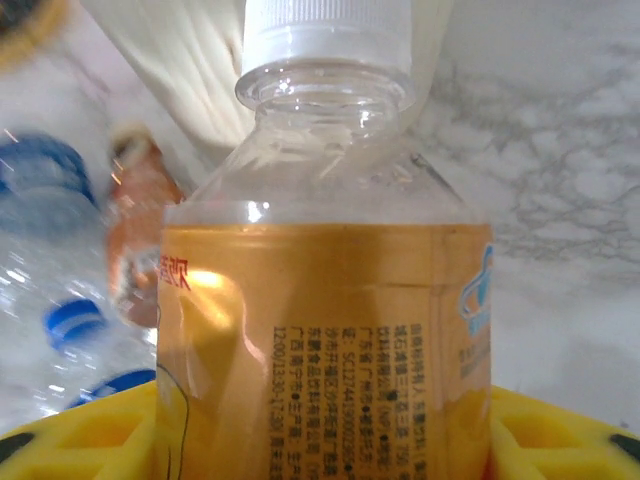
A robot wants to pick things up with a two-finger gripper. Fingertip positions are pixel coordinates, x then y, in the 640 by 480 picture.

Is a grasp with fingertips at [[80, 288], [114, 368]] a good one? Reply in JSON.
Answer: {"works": true}

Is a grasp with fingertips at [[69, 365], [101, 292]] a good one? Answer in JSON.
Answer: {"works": true}

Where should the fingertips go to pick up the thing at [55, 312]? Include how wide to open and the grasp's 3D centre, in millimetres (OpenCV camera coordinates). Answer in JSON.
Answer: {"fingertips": [[72, 371], [112, 291]], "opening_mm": 54, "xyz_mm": [-148, 57, 255]}

